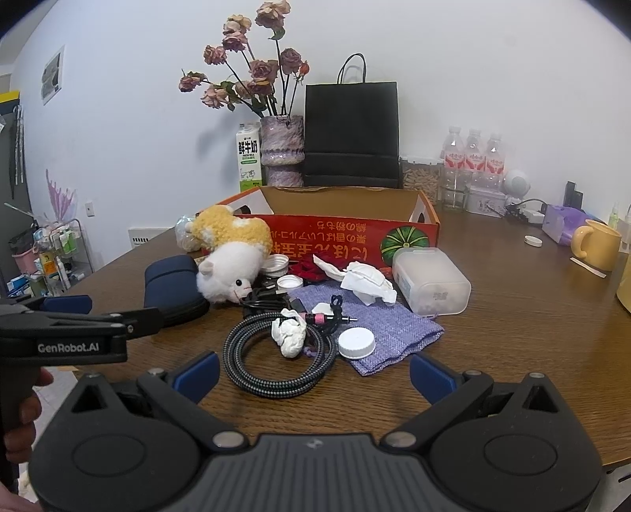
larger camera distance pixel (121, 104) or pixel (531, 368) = pixel (121, 104)
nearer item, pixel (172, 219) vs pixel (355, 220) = pixel (355, 220)
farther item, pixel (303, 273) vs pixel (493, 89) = pixel (493, 89)
